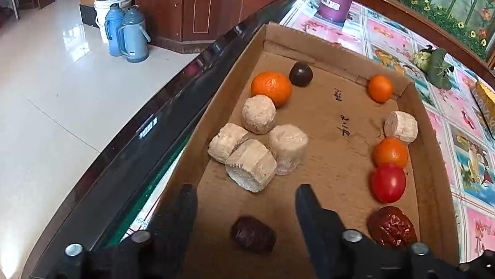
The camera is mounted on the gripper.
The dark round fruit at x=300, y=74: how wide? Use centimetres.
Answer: 2.5
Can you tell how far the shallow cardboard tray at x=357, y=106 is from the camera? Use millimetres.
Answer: 242
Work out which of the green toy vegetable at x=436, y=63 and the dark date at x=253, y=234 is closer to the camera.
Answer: dark date
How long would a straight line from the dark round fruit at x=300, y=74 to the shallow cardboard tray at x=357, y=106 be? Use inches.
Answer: 2.9
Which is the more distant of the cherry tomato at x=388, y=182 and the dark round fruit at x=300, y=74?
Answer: dark round fruit
